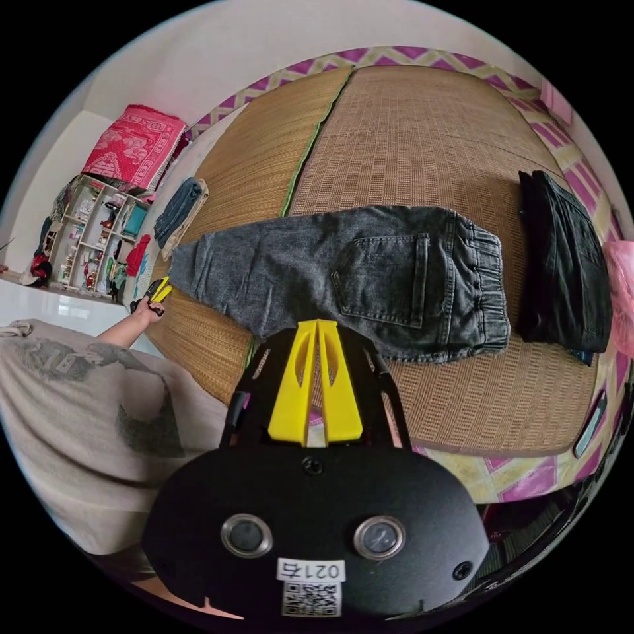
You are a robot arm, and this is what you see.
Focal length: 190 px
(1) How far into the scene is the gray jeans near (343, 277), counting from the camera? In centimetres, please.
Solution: 37.9cm from the camera.
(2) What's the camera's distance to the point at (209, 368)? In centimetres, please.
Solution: Close to 53.9cm.
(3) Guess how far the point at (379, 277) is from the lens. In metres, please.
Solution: 0.349m, roughly.
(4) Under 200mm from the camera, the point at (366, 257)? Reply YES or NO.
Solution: NO
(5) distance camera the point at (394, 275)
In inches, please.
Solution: Estimated at 13.2in.
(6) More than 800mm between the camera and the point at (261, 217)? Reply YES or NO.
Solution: NO
